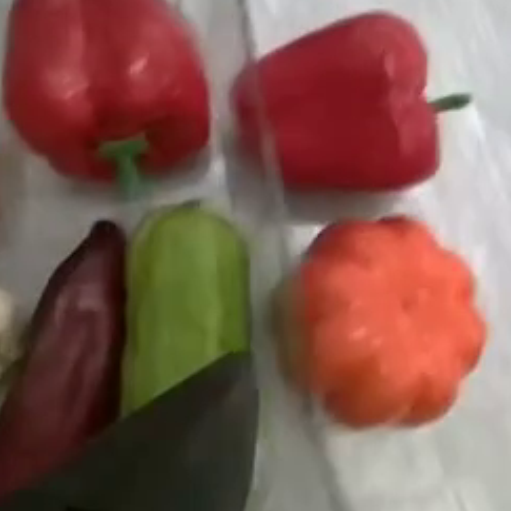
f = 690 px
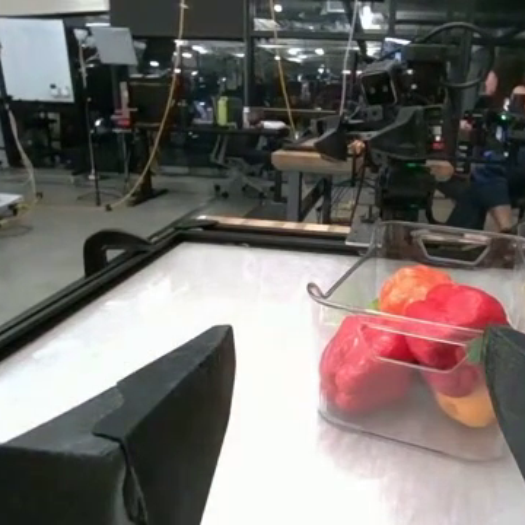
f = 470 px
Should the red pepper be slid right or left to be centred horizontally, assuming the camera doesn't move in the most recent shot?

left

